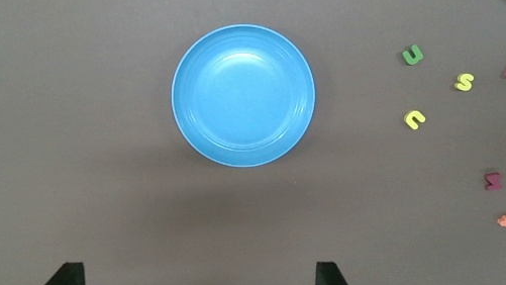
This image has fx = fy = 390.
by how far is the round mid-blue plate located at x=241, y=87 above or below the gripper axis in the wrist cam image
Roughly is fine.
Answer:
8 centimetres up
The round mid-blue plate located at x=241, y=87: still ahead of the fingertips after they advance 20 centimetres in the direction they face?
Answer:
yep
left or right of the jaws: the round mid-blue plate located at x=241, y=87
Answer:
right
